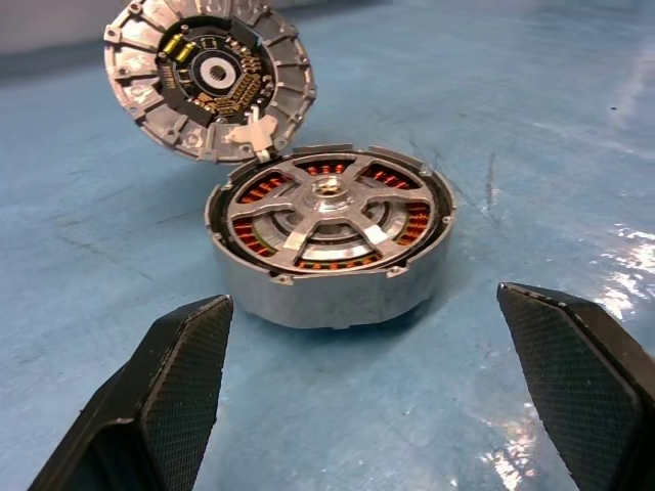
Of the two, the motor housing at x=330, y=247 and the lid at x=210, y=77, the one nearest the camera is the motor housing.
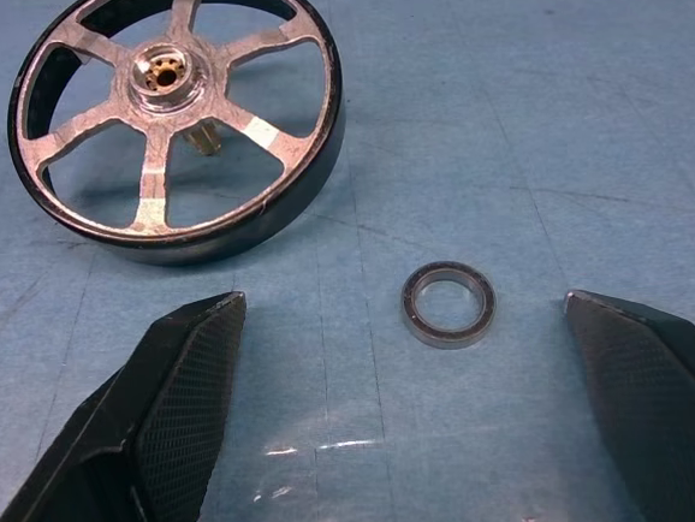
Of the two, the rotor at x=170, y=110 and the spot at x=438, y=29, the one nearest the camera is the rotor at x=170, y=110.
